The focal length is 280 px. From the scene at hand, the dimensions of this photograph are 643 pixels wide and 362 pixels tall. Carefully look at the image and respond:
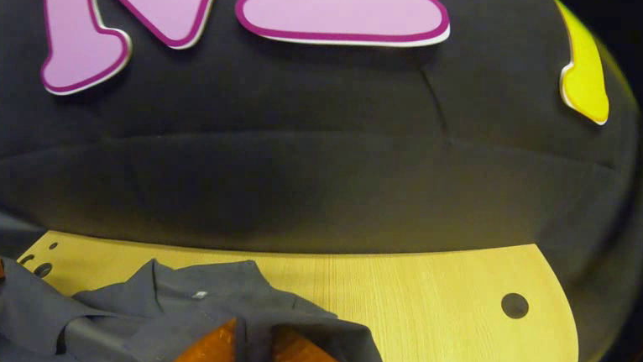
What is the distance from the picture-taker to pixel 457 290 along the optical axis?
0.32 meters

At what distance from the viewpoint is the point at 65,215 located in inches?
12.68

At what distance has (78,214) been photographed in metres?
0.32

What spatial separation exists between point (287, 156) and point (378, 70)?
122 millimetres

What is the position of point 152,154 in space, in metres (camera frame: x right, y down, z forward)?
(-0.171, -0.035, 0.237)

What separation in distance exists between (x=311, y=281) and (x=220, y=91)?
0.960ft

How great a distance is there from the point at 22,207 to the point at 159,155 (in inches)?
18.76

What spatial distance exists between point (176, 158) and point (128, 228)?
0.739 feet

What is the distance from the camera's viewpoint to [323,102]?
21.3 cm

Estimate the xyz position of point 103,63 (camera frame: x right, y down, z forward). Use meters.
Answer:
(-0.172, -0.124, 0.152)

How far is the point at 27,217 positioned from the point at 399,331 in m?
0.79

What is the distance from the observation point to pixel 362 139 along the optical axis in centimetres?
24.0

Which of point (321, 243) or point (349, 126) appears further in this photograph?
point (321, 243)

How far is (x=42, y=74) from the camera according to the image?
0.440 feet

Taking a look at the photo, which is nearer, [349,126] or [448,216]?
[349,126]

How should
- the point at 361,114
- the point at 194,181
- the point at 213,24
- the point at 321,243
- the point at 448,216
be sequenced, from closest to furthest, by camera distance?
1. the point at 213,24
2. the point at 361,114
3. the point at 194,181
4. the point at 448,216
5. the point at 321,243

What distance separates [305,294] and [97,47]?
39.5 cm

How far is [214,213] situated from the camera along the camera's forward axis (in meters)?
0.31

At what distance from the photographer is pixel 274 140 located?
0.779 ft

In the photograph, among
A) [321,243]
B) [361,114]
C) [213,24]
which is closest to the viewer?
[213,24]

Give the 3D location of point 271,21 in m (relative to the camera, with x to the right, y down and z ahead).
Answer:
(-0.026, -0.131, 0.161)

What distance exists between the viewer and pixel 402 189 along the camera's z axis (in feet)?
0.94

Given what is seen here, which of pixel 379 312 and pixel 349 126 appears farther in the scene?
pixel 379 312
